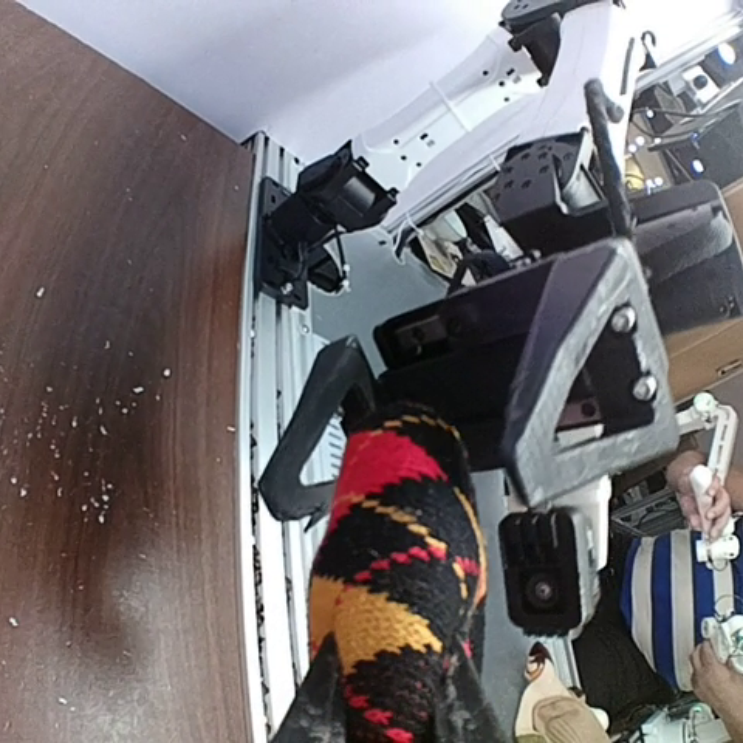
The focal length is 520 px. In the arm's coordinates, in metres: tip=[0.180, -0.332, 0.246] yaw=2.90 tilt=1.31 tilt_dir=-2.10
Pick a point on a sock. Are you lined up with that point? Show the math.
Sock: at (395, 558)
Going straight down, the gripper lands at: (67, 692)
Offset right in the picture ≈ -0.015 m (measured in the arm's xy plane; from this camera angle, the point appears right of the landing spot)
Offset up in the picture ≈ 0.013 m
Picture right, in the arm's axes = (cos(yaw), sin(yaw)) = (cos(2.90), sin(2.90)) = (-0.971, 0.239)
Picture up, in the arm's axes = (-sin(yaw), cos(yaw)) = (-0.239, -0.971)
Move = offset right × picture right + offset up × picture up = -0.015 × (-0.971, 0.239) + 0.013 × (-0.239, -0.971) = (0.011, -0.016) m
Goal = tip + move = (0.180, -0.332) + (0.011, -0.016) = (0.191, -0.348) m
Length of the move = √(0.011² + (-0.016)²) = 0.019 m
Lined up (within 0.02 m)? 0.019 < 0.02, so yes
